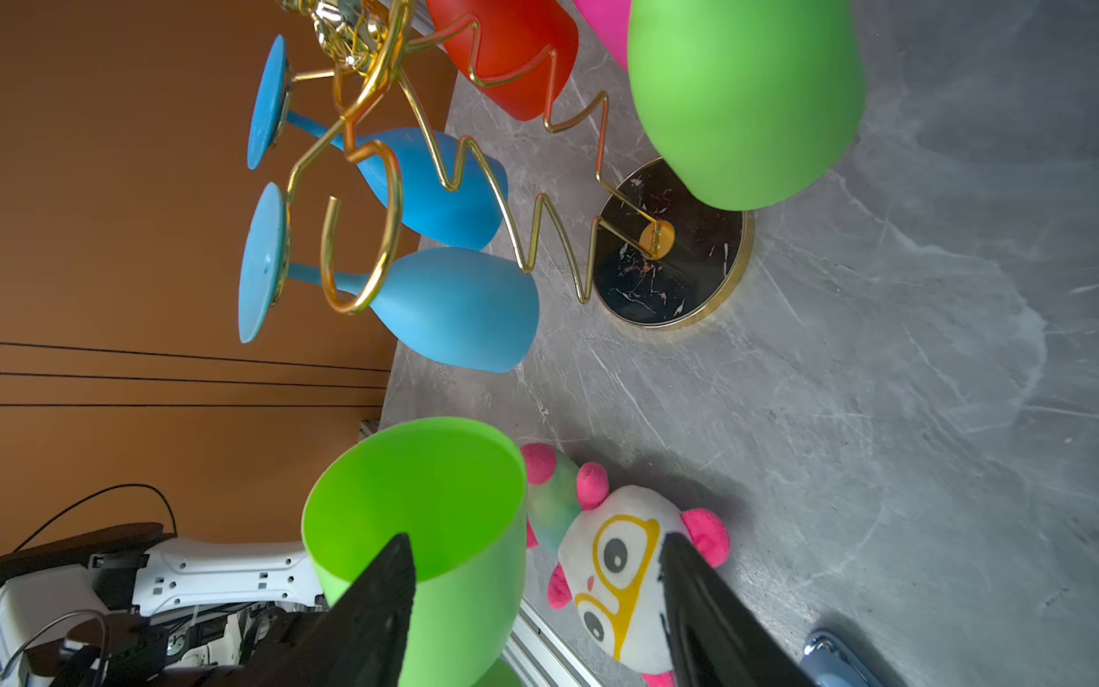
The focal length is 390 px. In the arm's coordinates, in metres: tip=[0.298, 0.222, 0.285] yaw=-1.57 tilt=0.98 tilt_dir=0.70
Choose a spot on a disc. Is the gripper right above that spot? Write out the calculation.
Disc: pixel (665, 292)
Going straight down, the gripper lands at: (783, 464)
Gap right in the image ≈ -0.071 m
Gap up in the image ≈ 0.137 m
Image right, in the arm's axes = (cos(yaw), sin(yaw)) = (cos(-1.57), sin(-1.57)) = (0.001, -1.000)
Image up, in the arm's axes = (-sin(yaw), cos(yaw)) = (1.000, 0.001)
Move = gap right * image right + gap up * image up = -0.071 * (0.001, -1.000) + 0.137 * (1.000, 0.001) = (0.137, 0.071) m
Goal = tip + move = (0.298, 0.222) + (0.137, 0.071) = (0.435, 0.293) m
Length of the move = sqrt(0.137^2 + 0.071^2) = 0.154 m
Lined up (within 0.02 m)? 0.154 >= 0.02, so no
